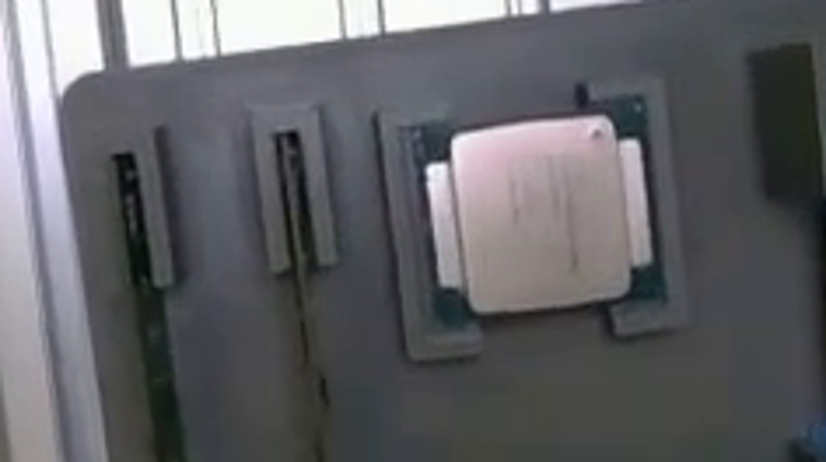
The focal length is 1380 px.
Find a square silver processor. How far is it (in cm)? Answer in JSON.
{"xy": [537, 201], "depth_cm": 30.9}
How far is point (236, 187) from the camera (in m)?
0.322
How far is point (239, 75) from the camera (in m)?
0.321
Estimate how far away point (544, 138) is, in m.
0.308
